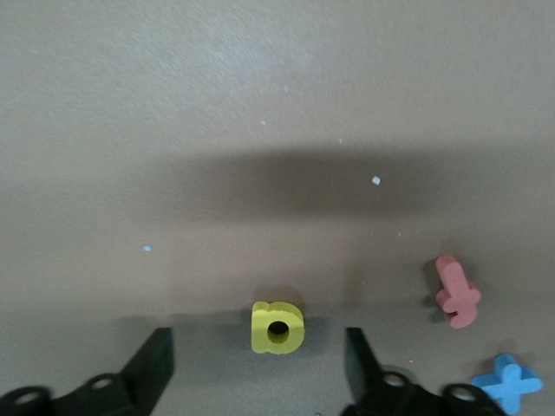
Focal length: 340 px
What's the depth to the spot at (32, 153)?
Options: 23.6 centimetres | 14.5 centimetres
14.5 centimetres
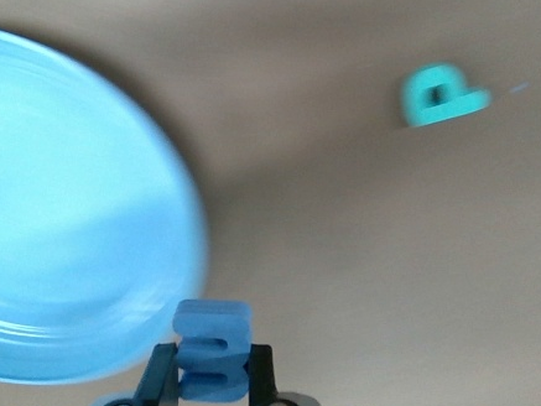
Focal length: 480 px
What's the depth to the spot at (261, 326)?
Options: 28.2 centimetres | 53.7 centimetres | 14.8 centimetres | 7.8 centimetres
28.2 centimetres
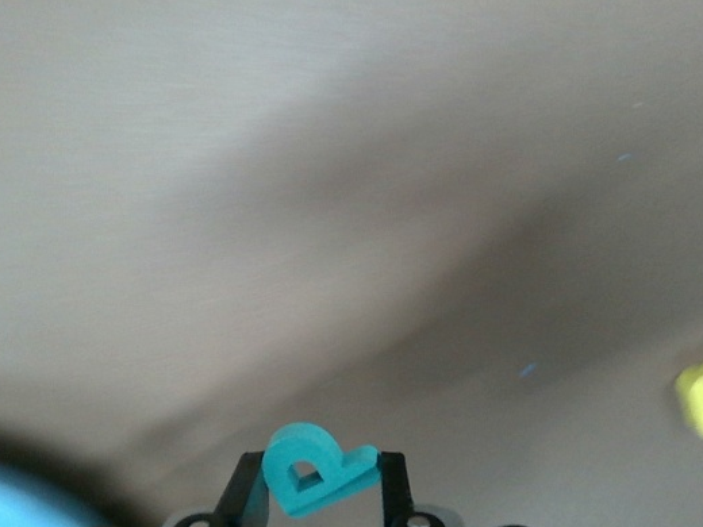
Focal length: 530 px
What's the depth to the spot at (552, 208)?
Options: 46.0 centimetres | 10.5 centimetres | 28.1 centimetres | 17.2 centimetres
17.2 centimetres
